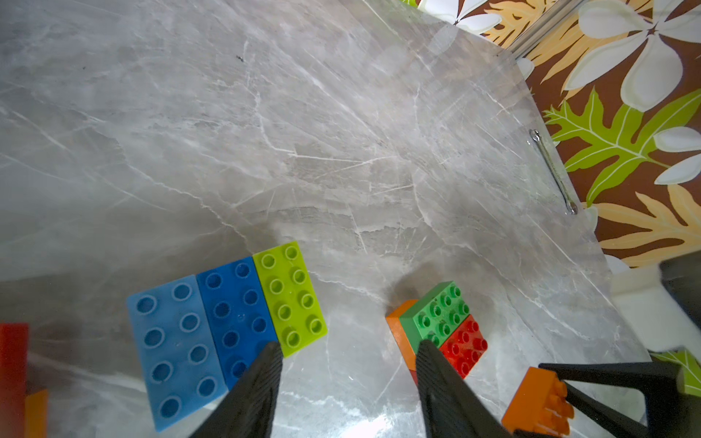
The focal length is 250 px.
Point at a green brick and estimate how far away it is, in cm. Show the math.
Position in the image: (283, 274)
Opposite edges: (268, 306), (314, 291)
Size in pixels = sqrt((314 - 268)^2 + (306 - 291)^2) = 48 px
Actual size ≈ 3.1 cm
Depth = focal length * actual size / size in pixels = 250 * 3.1 / 48 = 16.1 cm
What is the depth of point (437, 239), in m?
0.295
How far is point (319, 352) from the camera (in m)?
0.196
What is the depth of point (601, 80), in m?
0.529
